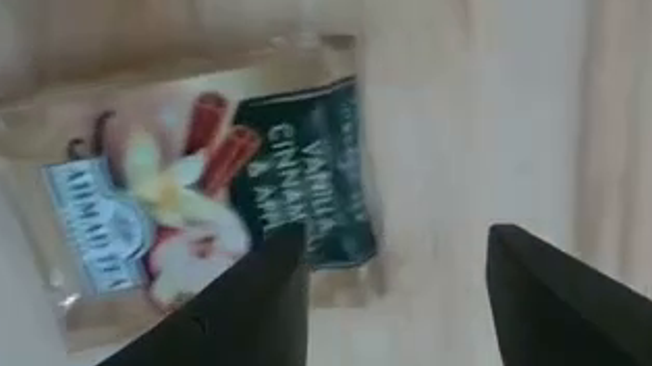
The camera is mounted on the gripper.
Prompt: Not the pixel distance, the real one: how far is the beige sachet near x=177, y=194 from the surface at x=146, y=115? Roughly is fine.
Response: Around 18mm.

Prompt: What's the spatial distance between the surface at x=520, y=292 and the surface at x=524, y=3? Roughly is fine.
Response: Around 63mm.

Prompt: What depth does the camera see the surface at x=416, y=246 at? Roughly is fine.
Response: Around 155mm.

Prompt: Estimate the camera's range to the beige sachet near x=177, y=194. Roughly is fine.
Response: Around 139mm.

